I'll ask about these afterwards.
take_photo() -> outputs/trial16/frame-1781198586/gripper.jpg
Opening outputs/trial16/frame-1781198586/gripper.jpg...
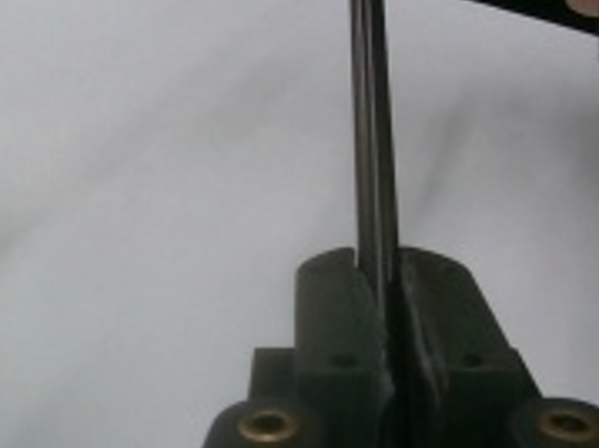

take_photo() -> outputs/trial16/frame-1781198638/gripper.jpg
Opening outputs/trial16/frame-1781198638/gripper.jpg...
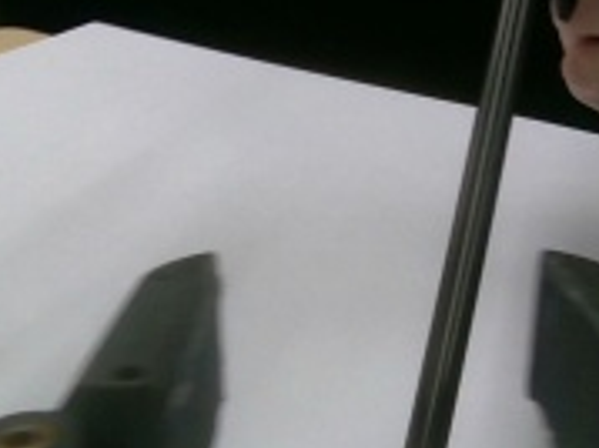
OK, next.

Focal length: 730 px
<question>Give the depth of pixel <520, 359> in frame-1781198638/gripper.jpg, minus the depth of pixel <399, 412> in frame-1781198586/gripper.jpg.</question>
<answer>20.6 centimetres.</answer>
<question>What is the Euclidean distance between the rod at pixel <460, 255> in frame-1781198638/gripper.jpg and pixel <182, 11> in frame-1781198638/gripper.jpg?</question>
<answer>117.1 centimetres.</answer>
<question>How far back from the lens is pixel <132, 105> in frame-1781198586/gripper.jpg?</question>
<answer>36.3 centimetres.</answer>
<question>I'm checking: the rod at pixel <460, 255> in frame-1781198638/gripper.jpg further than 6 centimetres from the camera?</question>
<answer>Yes.</answer>
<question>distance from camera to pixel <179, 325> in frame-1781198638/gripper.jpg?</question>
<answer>8.4 centimetres.</answer>
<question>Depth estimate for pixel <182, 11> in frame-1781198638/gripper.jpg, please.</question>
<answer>121.4 centimetres.</answer>
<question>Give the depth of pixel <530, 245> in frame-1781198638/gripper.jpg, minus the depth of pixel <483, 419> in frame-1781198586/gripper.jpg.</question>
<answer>29.7 centimetres.</answer>
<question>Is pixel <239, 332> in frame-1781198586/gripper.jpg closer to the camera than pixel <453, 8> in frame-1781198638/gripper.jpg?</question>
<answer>Yes.</answer>
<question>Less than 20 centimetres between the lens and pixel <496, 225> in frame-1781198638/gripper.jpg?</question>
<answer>No.</answer>
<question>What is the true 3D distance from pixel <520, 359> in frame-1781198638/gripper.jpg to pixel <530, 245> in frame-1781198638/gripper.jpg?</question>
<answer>9.7 centimetres.</answer>
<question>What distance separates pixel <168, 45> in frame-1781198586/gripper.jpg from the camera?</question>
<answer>42.3 centimetres.</answer>
